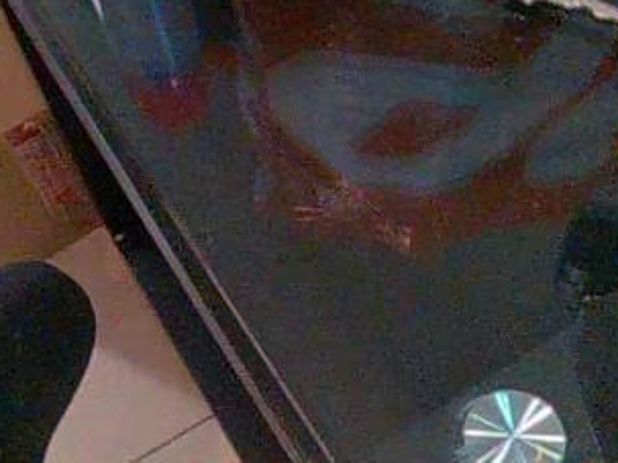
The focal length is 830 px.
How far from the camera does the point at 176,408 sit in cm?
85.1

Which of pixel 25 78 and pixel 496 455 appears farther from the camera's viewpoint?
pixel 25 78

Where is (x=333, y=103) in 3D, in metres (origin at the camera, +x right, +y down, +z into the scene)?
(0.009, -0.047, 0.309)

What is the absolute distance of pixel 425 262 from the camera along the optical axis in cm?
26.9

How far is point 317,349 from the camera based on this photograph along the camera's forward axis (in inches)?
10.17

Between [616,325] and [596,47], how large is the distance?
0.235 meters

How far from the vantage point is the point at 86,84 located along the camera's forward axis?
34.5 centimetres

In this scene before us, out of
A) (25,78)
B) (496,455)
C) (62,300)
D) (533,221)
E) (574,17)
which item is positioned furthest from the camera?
(25,78)

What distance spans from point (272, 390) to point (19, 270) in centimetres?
17.9

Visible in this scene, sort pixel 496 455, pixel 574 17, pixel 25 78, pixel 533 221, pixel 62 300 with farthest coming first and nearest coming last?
1. pixel 25 78
2. pixel 574 17
3. pixel 533 221
4. pixel 496 455
5. pixel 62 300

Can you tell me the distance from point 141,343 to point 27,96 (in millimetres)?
287

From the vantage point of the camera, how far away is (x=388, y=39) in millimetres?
321

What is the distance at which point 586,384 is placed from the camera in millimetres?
102

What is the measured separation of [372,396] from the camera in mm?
247

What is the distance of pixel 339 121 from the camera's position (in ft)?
0.999

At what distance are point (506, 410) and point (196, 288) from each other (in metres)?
0.123

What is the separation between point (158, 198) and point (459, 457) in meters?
0.145

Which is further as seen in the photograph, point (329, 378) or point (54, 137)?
point (54, 137)

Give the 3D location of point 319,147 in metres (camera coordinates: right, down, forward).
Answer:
(0.003, -0.030, 0.300)

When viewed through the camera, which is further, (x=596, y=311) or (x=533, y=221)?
(x=533, y=221)

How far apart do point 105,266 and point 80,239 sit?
0.072 m

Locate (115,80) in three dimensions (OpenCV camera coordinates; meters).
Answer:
(-0.080, -0.062, 0.336)

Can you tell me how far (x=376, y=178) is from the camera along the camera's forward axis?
28.9 cm
